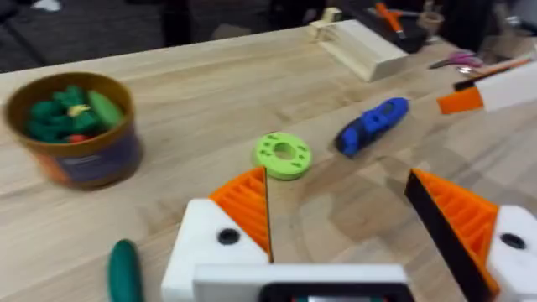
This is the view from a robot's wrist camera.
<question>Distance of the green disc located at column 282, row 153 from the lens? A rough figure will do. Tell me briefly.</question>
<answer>It's 50 centimeters away.</answer>
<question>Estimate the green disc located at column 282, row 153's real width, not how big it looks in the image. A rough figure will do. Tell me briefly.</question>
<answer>Approximately 9 centimeters.</answer>
